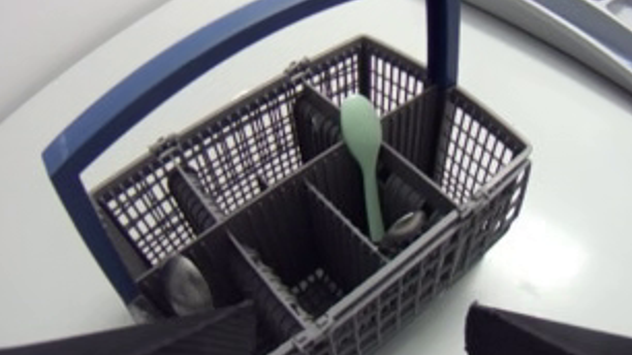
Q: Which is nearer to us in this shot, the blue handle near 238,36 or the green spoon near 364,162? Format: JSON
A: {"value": "blue handle"}
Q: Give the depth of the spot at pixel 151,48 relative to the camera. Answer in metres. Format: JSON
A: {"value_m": 0.556}
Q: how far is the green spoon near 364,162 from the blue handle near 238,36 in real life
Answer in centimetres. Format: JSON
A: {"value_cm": 12.3}
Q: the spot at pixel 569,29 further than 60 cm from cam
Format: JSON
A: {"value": false}
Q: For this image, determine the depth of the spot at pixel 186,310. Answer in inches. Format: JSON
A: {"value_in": 8.6}
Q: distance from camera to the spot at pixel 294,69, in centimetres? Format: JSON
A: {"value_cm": 30.4}
